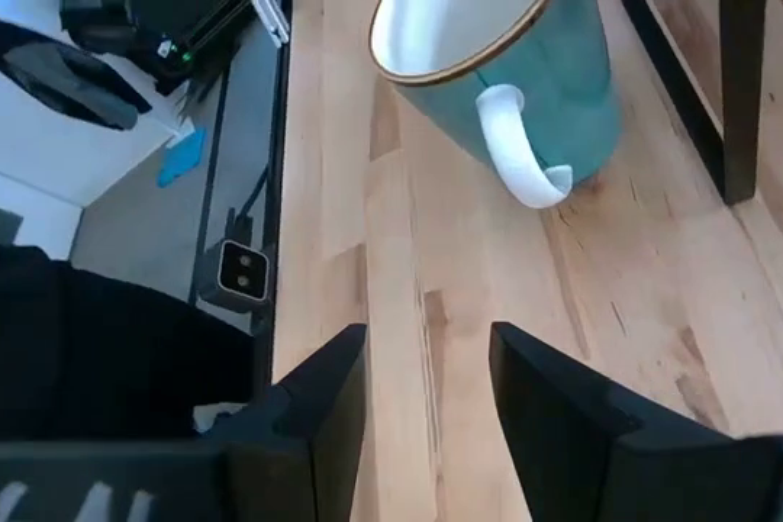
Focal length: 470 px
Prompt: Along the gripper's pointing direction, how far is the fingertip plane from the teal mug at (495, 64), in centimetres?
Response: About 9.5 centimetres, forward only.

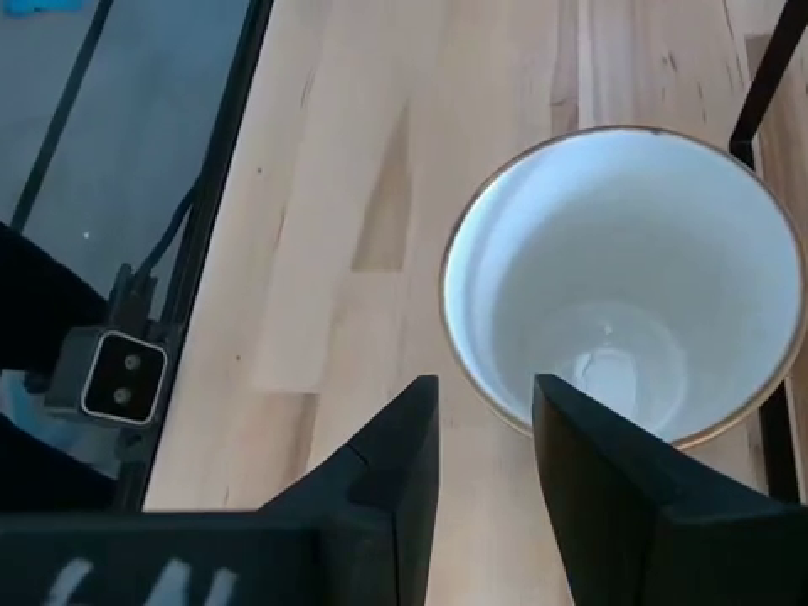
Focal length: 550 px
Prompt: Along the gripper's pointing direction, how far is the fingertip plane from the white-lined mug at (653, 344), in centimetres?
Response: About 13.0 centimetres, forward only.

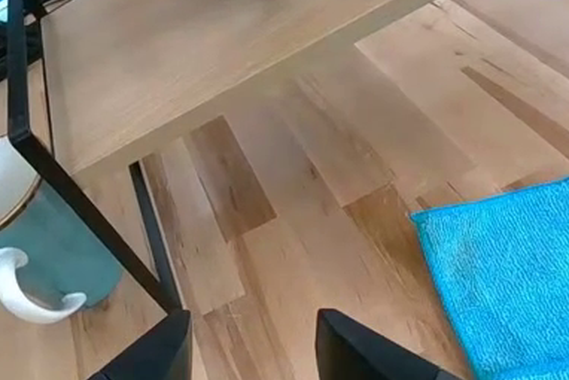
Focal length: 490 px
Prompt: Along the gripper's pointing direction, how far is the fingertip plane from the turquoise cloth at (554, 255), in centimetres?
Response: About 15.5 centimetres, forward only.

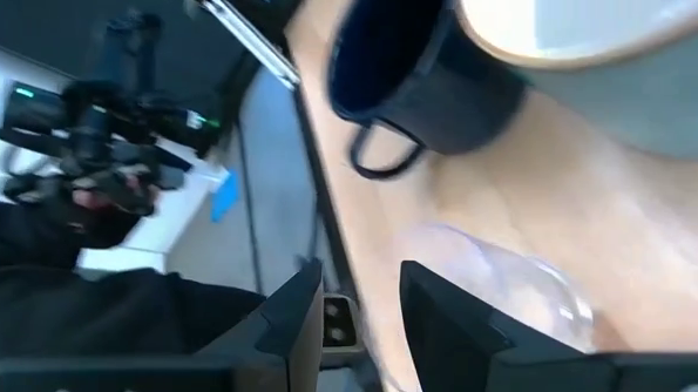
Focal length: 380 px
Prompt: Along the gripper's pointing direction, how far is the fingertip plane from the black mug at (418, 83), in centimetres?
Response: About 9.6 centimetres, forward only.

